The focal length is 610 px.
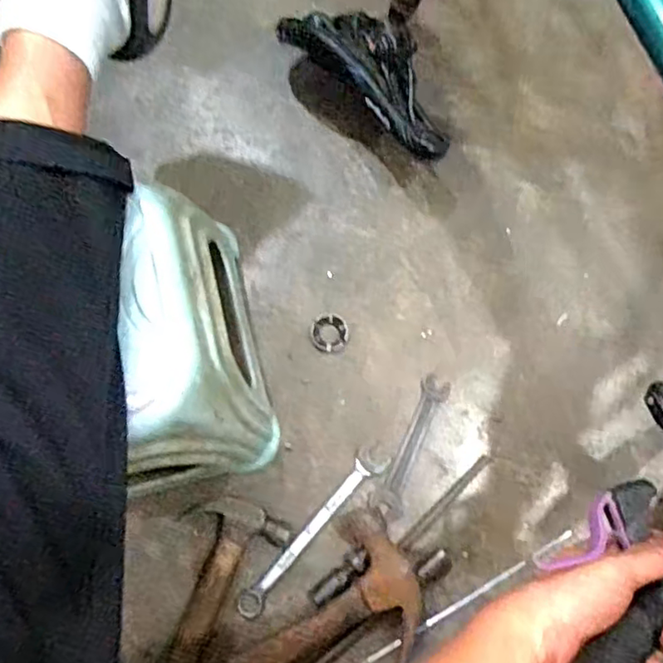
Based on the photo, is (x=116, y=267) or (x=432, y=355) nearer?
(x=116, y=267)

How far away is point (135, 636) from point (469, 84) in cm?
71.9

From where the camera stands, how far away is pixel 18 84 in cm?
42.9

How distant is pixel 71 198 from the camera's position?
444 millimetres

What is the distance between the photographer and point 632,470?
0.651 metres

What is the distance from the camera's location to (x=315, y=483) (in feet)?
2.108

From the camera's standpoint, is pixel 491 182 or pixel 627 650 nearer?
pixel 627 650

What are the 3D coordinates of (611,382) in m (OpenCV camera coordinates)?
(0.307, 0.056, 0.672)

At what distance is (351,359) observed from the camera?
0.675 metres

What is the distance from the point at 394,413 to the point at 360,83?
0.359 m

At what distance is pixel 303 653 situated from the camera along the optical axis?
0.577 meters

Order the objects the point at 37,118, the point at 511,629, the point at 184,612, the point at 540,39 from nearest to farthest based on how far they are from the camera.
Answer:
the point at 511,629 < the point at 37,118 < the point at 184,612 < the point at 540,39

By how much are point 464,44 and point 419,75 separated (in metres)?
0.074

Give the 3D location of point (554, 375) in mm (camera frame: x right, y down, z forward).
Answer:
(243, 48, 669)

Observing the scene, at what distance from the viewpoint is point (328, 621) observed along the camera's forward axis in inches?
22.73

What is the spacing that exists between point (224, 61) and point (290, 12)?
0.105 m

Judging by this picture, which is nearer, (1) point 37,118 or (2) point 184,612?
(1) point 37,118

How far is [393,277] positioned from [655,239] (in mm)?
309

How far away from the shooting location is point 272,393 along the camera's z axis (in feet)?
2.173

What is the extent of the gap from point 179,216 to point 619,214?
1.665 feet

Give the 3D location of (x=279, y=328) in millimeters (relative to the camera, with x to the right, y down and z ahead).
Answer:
(-57, -3, 678)

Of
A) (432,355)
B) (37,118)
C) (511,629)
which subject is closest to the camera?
(511,629)

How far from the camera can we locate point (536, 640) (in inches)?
15.53
